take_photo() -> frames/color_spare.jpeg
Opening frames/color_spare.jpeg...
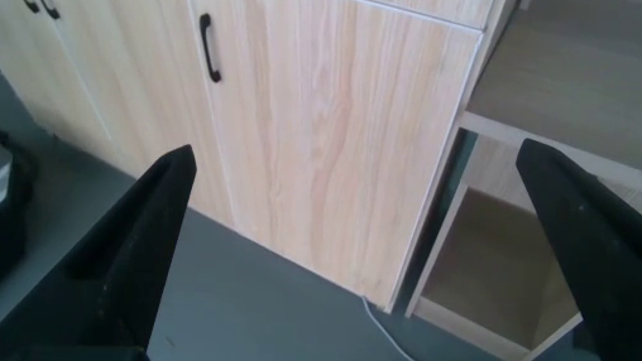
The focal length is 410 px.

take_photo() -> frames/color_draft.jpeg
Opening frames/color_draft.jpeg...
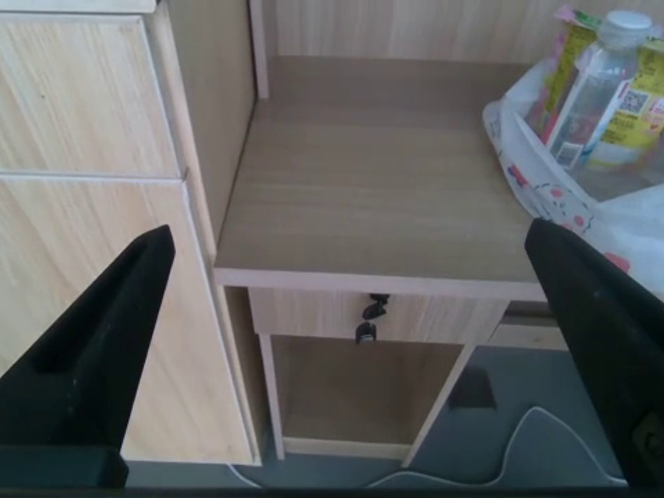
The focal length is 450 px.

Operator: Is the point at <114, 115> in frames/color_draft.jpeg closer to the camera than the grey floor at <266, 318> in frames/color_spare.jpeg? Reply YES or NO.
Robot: YES
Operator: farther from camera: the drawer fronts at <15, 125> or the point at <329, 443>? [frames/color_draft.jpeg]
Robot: point at <329, 443>
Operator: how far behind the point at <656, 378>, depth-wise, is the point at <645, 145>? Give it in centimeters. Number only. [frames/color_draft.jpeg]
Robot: 46.2
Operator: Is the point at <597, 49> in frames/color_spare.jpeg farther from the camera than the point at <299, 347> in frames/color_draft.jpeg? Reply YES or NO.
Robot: NO
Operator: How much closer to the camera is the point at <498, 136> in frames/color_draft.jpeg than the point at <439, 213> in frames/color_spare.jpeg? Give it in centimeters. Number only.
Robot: 25.7
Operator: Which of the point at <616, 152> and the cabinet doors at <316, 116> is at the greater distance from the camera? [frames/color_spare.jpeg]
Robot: cabinet doors at <316, 116>
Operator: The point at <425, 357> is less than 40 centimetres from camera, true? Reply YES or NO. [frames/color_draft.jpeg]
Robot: NO
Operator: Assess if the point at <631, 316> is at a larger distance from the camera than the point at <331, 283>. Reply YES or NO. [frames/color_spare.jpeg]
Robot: NO
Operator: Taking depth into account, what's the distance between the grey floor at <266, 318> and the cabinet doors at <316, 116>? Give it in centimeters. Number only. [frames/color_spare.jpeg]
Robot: 58.4
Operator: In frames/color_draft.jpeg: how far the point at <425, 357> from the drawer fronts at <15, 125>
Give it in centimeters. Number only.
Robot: 68.2
